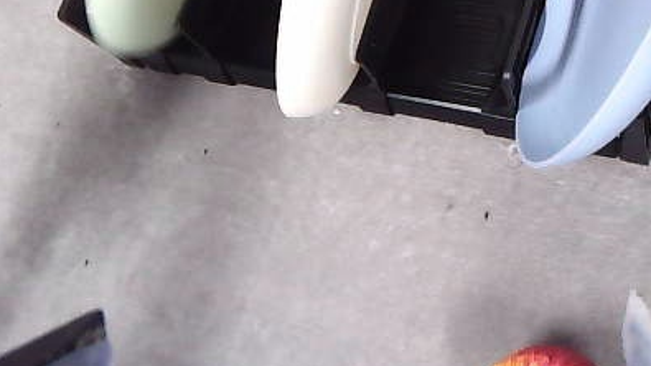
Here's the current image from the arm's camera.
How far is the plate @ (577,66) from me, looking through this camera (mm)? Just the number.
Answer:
427
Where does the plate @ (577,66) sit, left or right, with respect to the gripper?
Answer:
right
